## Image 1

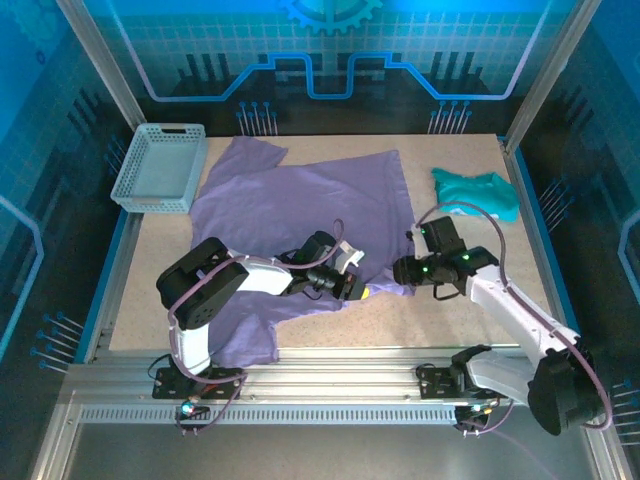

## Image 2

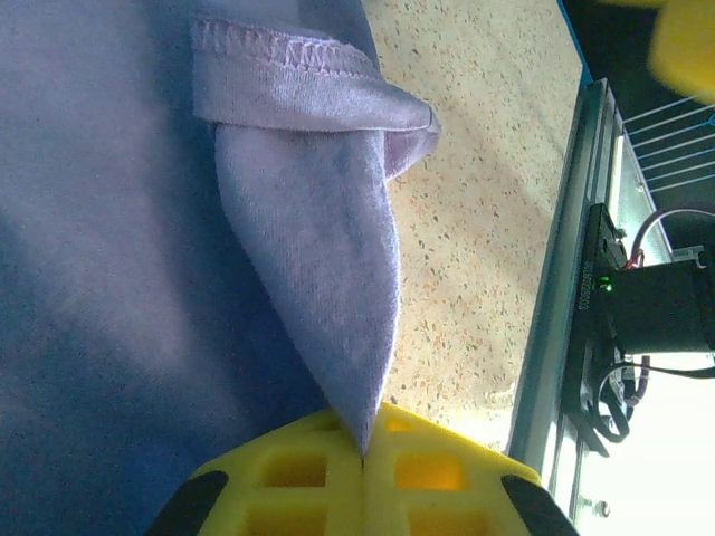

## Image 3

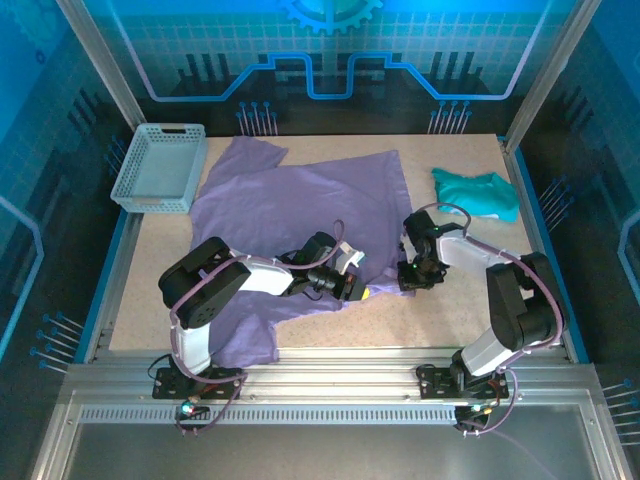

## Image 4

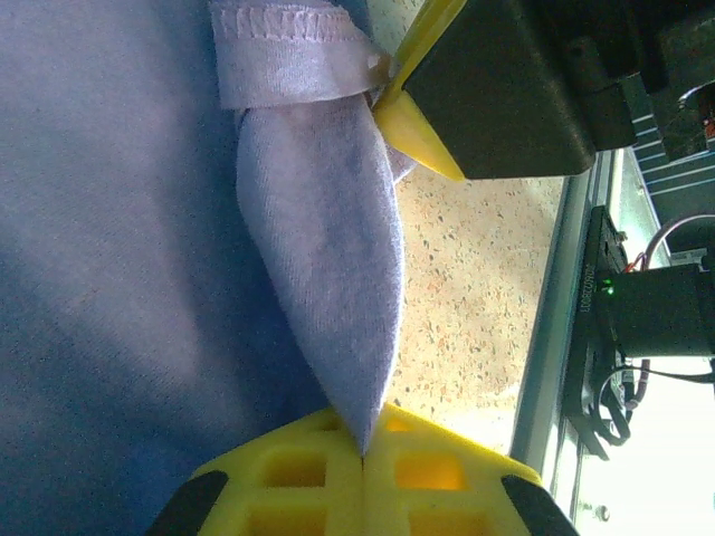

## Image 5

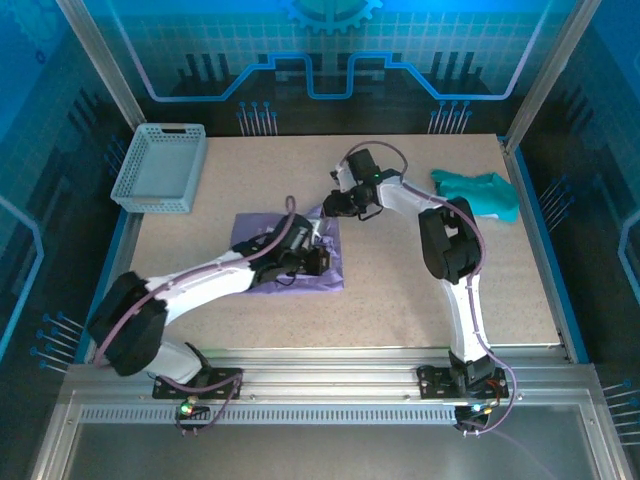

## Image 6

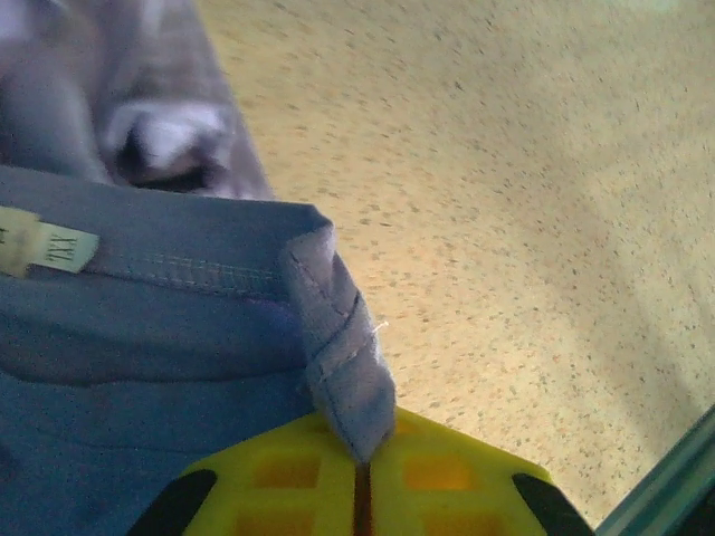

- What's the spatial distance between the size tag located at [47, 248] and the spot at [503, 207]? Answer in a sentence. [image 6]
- In the real scene, the size tag located at [47, 248] and the spot at [503, 207] are separated by 23.0 centimetres, point to point.
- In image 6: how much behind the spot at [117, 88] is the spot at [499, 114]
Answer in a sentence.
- Subtracting the depth of the spot at [117, 88] from that of the spot at [499, 114] gives 11.1 centimetres.
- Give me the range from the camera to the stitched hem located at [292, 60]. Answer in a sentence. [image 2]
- The depth of the stitched hem located at [292, 60] is 9.3 centimetres.
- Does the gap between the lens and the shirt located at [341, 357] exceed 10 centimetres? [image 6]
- no
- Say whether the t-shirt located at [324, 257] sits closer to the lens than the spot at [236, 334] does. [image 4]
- yes
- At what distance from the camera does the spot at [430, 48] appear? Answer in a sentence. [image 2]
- The range from the camera to the spot at [430, 48] is 21.6 centimetres.
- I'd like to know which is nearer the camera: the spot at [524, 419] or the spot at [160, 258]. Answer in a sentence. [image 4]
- Weighing the spot at [524, 419] against the spot at [160, 258] for camera distance, the nearer is the spot at [160, 258].
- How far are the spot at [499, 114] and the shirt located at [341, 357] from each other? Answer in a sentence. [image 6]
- Going straight from the spot at [499, 114] to the shirt located at [341, 357] covers 24.7 centimetres.
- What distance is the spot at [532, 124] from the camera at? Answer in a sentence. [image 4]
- The spot at [532, 124] appears at a camera distance of 11.2 centimetres.
